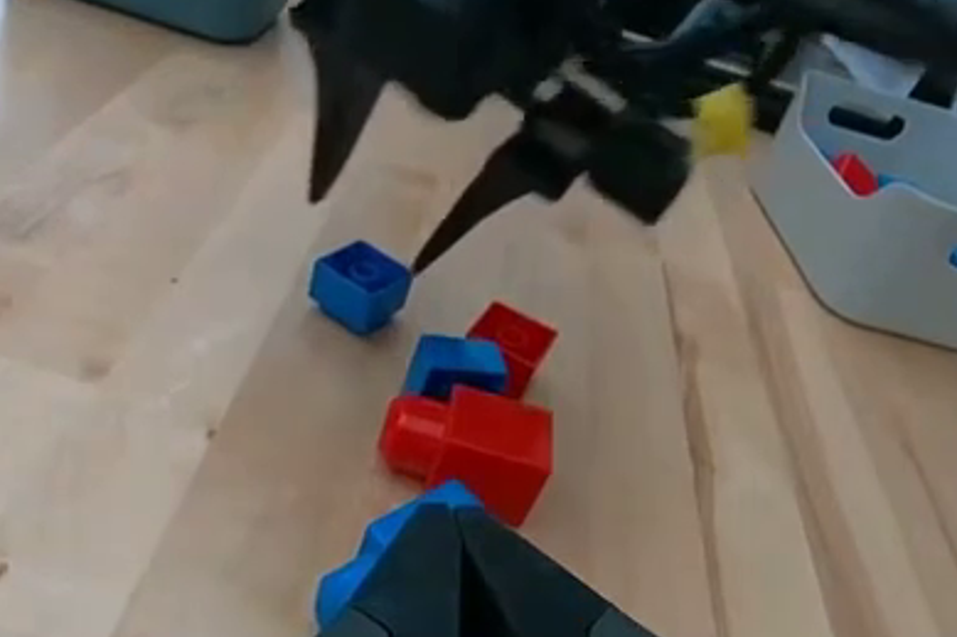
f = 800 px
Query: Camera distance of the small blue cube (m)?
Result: Approximately 0.332m
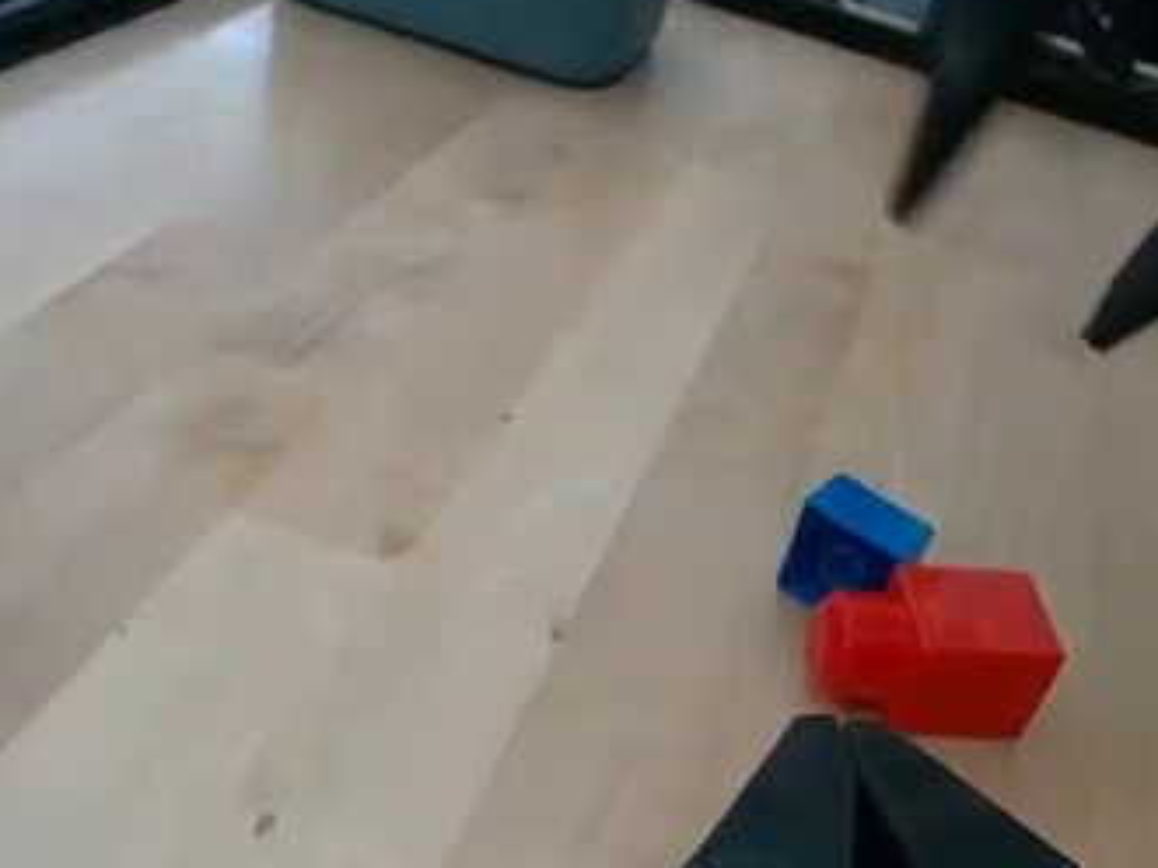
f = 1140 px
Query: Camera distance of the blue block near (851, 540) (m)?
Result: Approximately 0.298m
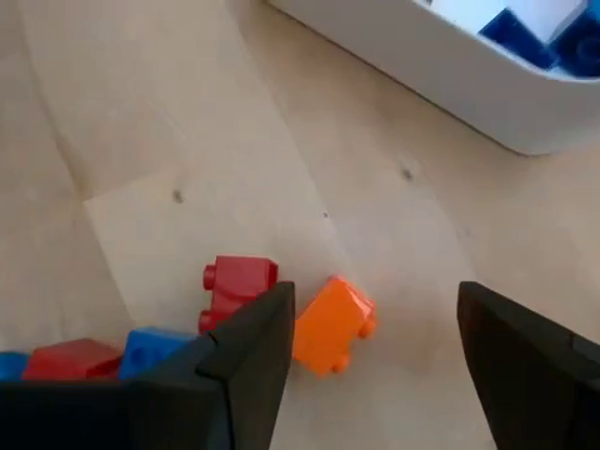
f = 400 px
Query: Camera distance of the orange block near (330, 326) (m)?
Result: Approximately 0.143m
